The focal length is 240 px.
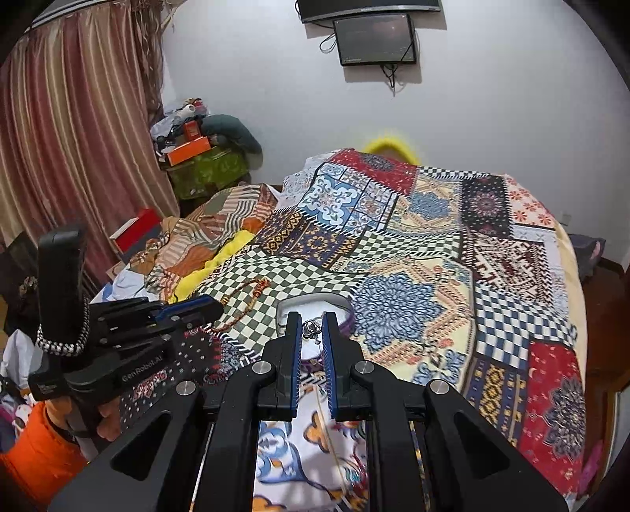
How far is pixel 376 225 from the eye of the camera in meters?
0.523

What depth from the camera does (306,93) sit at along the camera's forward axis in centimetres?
119.7

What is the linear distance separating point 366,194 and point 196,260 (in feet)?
1.897

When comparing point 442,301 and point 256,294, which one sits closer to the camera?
point 442,301

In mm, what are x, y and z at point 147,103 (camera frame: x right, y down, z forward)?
(-1299, -1284, 1355)

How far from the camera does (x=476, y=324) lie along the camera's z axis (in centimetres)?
22.8

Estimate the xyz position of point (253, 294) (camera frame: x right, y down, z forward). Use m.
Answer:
(-0.084, 0.054, 0.373)

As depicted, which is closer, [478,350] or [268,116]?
[478,350]

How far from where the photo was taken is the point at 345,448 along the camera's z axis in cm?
16.2

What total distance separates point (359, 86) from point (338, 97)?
5.72 inches

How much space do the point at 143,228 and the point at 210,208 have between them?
37.8 centimetres

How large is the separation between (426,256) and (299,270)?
0.707 feet

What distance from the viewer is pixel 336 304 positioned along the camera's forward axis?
1.014 ft

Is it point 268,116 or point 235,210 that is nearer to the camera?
point 235,210

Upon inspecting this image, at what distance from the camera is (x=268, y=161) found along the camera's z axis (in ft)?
5.434

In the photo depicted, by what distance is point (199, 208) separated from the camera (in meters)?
1.150

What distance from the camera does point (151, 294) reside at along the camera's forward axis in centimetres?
66.4
